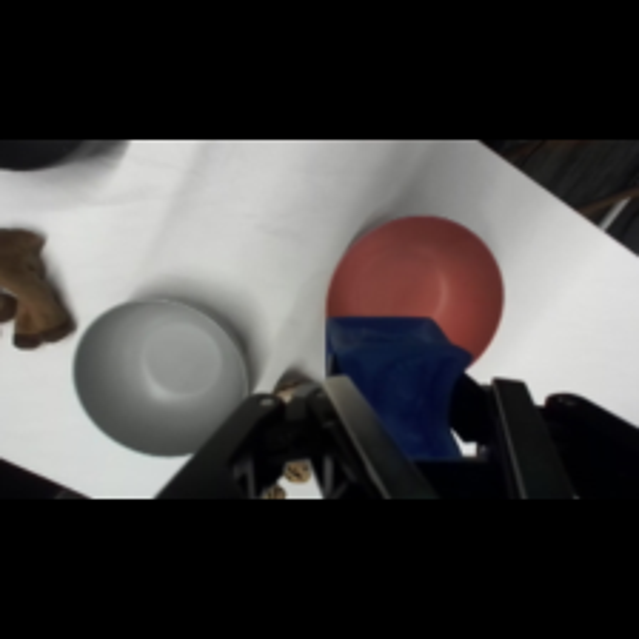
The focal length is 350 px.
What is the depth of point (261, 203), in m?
0.36
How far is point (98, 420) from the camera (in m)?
0.36
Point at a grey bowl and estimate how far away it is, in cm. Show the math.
Position in the image: (158, 377)
Endpoints: (102, 430), (213, 319)
Size in pixels = sqrt((213 - 102)^2 + (430 - 319)^2) = 157 px
True size ≈ 16.3 cm
Depth = focal length * true size / size in pixels = 350 * 16.3 / 157 = 36.3 cm
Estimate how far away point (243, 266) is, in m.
0.38
